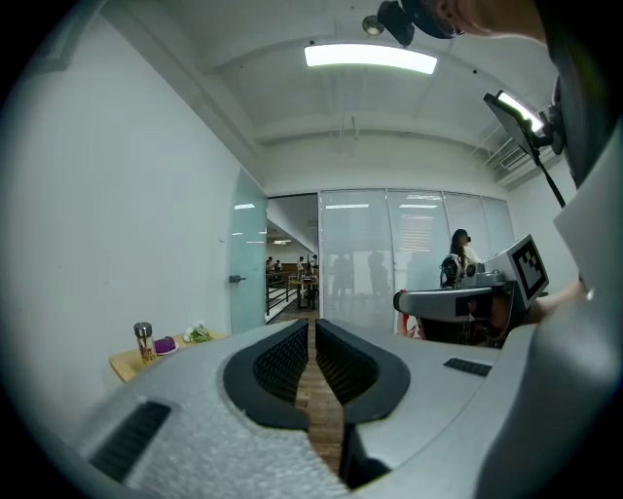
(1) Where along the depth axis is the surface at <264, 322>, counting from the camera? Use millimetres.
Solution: It's 2081 millimetres away.
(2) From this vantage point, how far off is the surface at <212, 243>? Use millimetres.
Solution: Looks like 1282 millimetres.
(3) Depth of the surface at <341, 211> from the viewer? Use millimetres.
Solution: 2185 millimetres or so.
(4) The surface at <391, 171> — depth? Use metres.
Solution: Somewhere near 2.125 metres.
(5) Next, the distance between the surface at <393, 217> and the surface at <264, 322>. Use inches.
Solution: Around 100.9 inches, point to point.
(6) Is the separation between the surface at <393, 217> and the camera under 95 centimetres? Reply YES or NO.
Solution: NO
